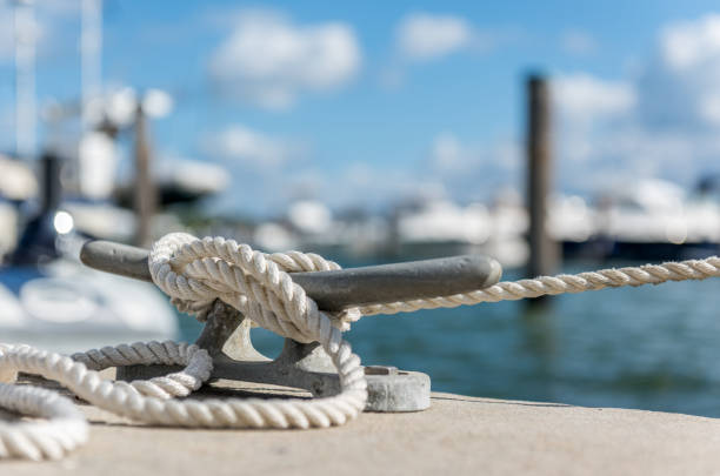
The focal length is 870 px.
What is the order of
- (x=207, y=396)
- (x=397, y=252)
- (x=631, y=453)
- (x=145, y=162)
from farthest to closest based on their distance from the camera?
1. (x=397, y=252)
2. (x=145, y=162)
3. (x=207, y=396)
4. (x=631, y=453)

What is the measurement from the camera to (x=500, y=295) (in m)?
2.26

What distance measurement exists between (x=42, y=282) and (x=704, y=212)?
191ft

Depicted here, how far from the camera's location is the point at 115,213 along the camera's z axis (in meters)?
38.6

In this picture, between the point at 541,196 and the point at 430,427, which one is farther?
the point at 541,196

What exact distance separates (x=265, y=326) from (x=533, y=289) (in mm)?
707

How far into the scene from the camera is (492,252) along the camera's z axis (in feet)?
178

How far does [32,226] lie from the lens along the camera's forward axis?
866cm

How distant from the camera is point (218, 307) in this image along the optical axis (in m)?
2.24

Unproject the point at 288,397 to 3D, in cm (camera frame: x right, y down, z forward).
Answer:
(-18, 39, 214)

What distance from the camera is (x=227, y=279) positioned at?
202 centimetres

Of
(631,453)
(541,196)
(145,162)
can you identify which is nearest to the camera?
(631,453)

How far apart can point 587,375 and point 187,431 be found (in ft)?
29.0

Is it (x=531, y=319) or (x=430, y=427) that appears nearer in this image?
(x=430, y=427)

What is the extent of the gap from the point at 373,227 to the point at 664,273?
2860 inches

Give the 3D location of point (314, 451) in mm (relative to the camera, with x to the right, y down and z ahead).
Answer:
(-83, 392, 1591)

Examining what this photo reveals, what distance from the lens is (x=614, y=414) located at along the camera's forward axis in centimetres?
209

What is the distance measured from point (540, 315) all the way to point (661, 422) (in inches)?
534

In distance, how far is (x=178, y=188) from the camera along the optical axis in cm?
4519

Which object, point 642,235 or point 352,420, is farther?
point 642,235

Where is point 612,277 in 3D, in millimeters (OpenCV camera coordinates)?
(647, 103, 2227)

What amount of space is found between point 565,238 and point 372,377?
56797 millimetres

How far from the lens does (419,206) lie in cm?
7656
